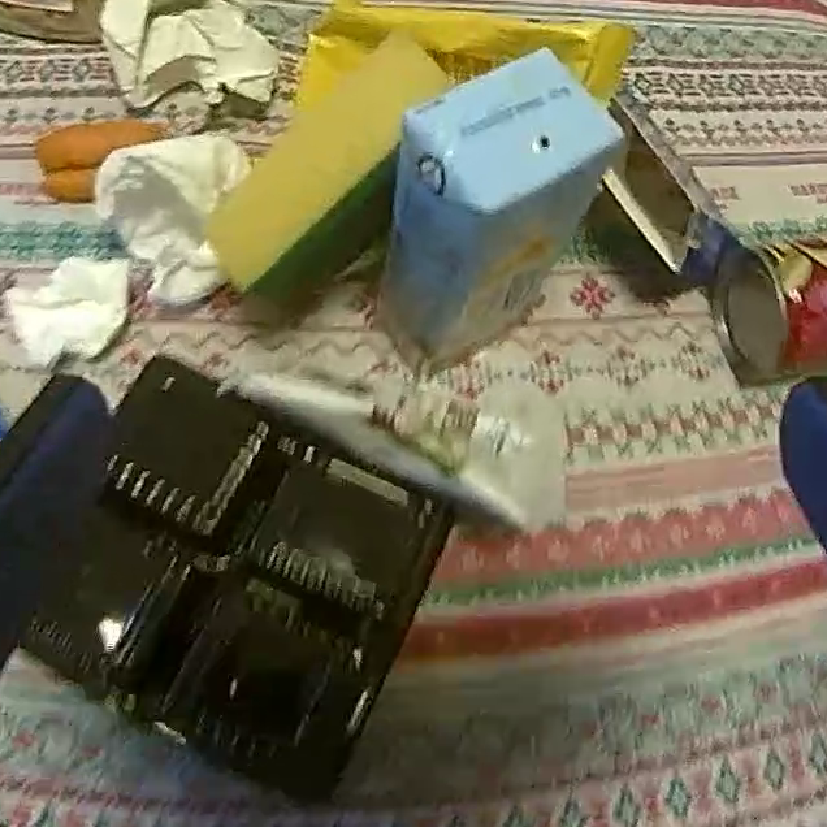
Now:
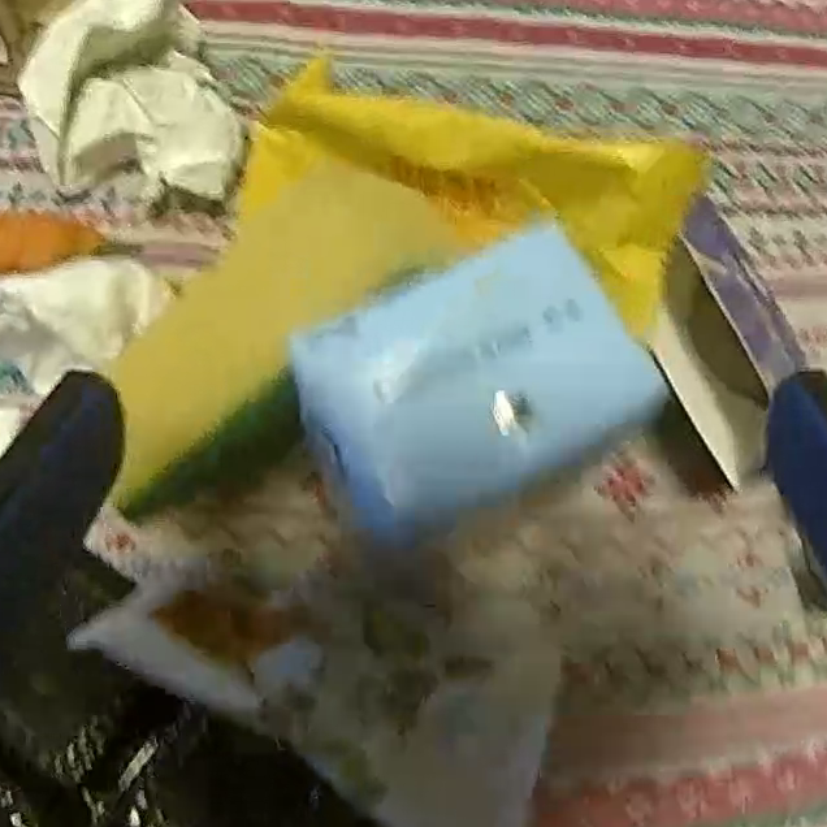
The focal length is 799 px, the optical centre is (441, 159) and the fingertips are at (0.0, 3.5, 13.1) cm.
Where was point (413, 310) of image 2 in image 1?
[474, 90]
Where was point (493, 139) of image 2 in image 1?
[486, 28]
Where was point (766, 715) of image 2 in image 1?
[723, 466]
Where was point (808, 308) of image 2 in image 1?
[715, 174]
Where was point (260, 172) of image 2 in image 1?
[313, 67]
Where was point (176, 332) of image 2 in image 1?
[271, 167]
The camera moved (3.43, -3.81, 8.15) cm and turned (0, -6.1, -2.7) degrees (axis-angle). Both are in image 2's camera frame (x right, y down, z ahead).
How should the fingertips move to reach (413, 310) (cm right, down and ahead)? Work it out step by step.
In image 1: (474, 90)
Lens distortion: small
Corrected for the turn = (474, 90) rotated by (0, 6.1, 2.7) degrees = (563, 93)
Parallax in y = 93 − 310 = -217 px
Pixels from centre = 93 − 159 = -66 px
Depth = (focal length × move down − pixels from centre × move ahead) / parallax = (799 × (-3.81) − (-66) × 8.15) / (-217) = (-3044.19 − (-537.9)) / (-217) = -2506.29 / (-217) = 11.5 cm
Right of the camera = (x − centre x) × depth / focal length = (413 − 441) × 11.5 / 799 = -0.4 cm
Down from the camera = (y − centre y) × depth / focal length = (310 − 159) × 11.5 / 799 = 2.2 cm
From the fingertips = (right, down, depth) − fingertips = (-0.4, 2.2, 11.5) − (0.0, 3.5, 13.1) = (-0.4, -1.3, -1.6) cm
Between the fingers? maybe
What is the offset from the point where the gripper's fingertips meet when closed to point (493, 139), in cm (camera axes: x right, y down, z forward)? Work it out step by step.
In image 1: (486, 28)
Lens distortion: small
Corrected for the turn = (486, 28) rotated by (0, 6.1, 2.7) degrees = (578, 31)
Parallax in y = 31 − 139 = -108 px
Pixels from centre = 31 − 159 = -128 px
Depth = (focal length × move down − pixels from centre × move ahead) / parallax = (799 × (-3.81) − (-128) × 8.15) / (-108) = (-3044.19 − (-1043.2)) / (-108) = -2000.99 / (-108) = 18.5 cm
Right of the camera = (x − centre x) × depth / focal length = (493 − 441) × 18.5 / 799 = 1.2 cm
Down from the camera = (y − centre y) × depth / focal length = (139 − 159) × 18.5 / 799 = -0.5 cm
From the fingertips = (right, down, depth) − fingertips = (1.2, -0.5, 18.5) − (0.0, 3.5, 13.1) = (1.2, -4.0, 5.4) cm
Between the fingers? no
